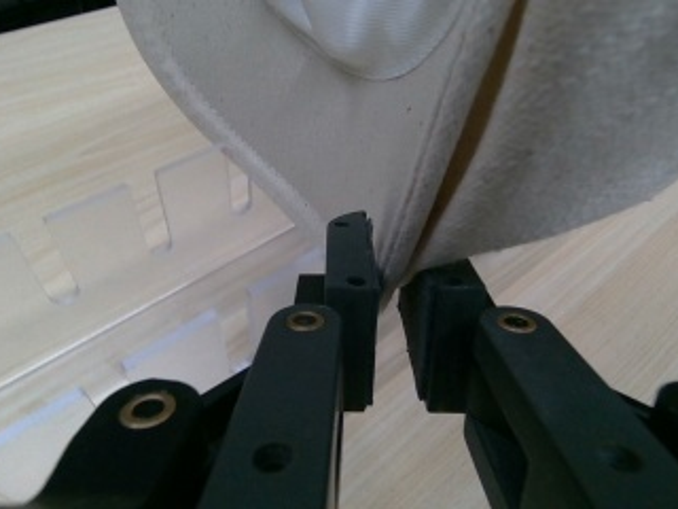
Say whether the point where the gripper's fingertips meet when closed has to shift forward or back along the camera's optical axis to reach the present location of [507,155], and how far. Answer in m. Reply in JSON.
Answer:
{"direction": "back", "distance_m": 0.034}

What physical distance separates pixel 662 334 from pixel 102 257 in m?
0.249

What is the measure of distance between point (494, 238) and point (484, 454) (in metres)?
0.041

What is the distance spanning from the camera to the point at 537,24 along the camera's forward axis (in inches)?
2.45

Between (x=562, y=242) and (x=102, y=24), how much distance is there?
1.206ft

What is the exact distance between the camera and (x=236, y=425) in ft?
0.184

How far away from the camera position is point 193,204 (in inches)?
7.54

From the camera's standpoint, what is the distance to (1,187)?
250mm

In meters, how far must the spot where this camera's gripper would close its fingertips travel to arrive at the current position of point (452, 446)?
0.102

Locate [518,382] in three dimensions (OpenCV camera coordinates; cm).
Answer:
(2.5, 1.8, 6.3)

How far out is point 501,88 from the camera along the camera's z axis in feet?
0.229

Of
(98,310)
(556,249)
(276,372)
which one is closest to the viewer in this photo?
(276,372)

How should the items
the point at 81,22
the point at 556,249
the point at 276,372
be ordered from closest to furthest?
the point at 276,372 → the point at 556,249 → the point at 81,22

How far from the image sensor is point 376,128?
0.120 meters

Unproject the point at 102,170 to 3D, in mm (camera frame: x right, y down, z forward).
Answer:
(-132, -47, 261)

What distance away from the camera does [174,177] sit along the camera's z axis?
175mm

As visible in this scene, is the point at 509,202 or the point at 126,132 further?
the point at 126,132

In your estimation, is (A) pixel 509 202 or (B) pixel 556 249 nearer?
(A) pixel 509 202

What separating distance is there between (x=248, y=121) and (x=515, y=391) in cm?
14.9

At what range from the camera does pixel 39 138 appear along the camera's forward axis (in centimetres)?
27.5

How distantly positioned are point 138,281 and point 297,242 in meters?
0.075

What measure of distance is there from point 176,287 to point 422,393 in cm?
15.3

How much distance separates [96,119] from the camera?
28.8 centimetres

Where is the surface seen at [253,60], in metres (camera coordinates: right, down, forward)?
(-0.031, -0.071, 0.168)

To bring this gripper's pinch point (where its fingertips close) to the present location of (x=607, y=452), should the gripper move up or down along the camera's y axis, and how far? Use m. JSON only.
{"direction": "down", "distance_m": 0.021}

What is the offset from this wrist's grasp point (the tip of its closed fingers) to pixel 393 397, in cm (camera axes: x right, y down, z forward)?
(0.9, 5.7, 7.7)
